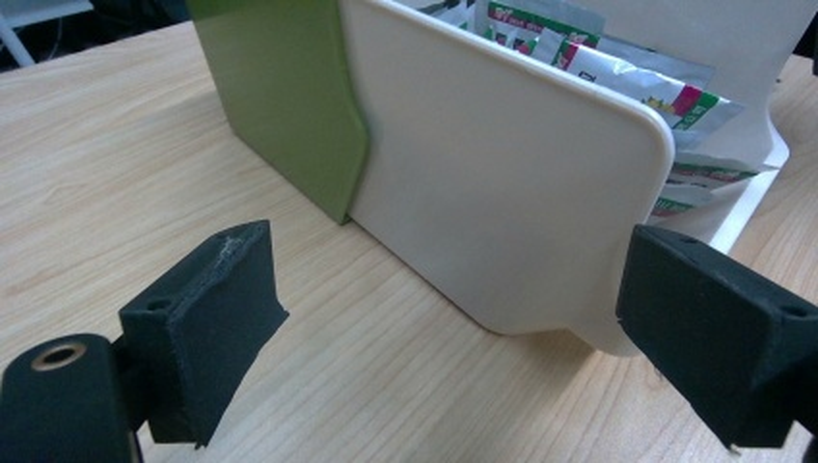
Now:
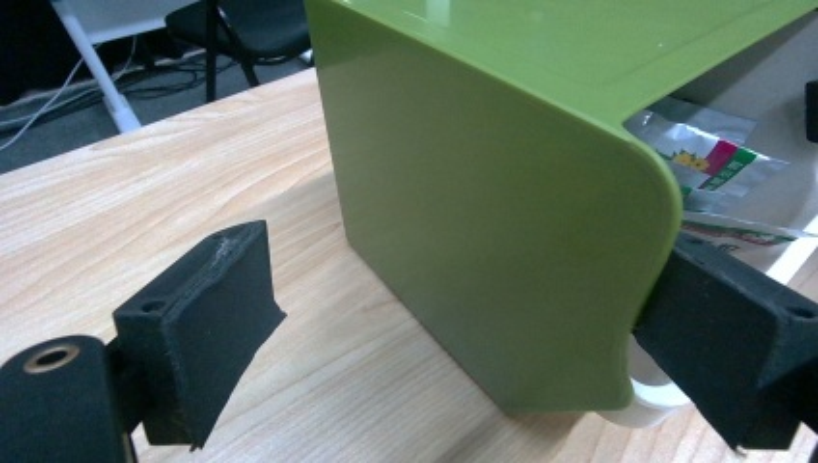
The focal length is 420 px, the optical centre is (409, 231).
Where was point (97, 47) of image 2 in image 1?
[19, 30]
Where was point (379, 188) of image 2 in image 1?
[228, 52]
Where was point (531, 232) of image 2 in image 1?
[290, 26]
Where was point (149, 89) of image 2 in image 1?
hidden
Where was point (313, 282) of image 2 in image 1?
[199, 158]
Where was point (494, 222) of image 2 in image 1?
[277, 32]
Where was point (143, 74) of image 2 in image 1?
hidden
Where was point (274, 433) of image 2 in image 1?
[156, 250]
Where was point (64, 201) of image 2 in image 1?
out of view
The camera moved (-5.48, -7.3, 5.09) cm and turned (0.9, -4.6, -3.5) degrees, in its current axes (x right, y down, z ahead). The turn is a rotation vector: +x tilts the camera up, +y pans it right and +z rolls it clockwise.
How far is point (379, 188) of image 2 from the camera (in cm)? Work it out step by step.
In image 1: (228, 52)
Lens distortion: small
With the camera's turn undone = (228, 52) rotated by (-0.9, 4.6, 3.5) degrees = (278, 56)
Parallax in y = 56 - 188 = -132 px
Pixels from centre = 56 - 231 = -175 px
Depth = (focal length * move down - pixels from centre * move ahead) / parallax = (420 * (-7.3) - (-175) * 5.09) / (-132) = (-3066 - (-890.75)) / (-132) = -2175.25 / (-132) = 16.5 cm
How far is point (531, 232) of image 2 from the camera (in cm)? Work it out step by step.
In image 1: (290, 26)
Lens distortion: small
With the camera's turn undone = (290, 26) rotated by (-0.9, 4.6, 3.5) degrees = (339, 32)
Parallax in y = 32 - 232 = -200 px
Pixels from centre = 32 - 231 = -199 px
Depth = (focal length * move down - pixels from centre * move ahead) / parallax = (420 * (-7.3) - (-199) * 5.09) / (-200) = (-3066 - (-1012.91)) / (-200) = -2053.09 / (-200) = 10.3 cm
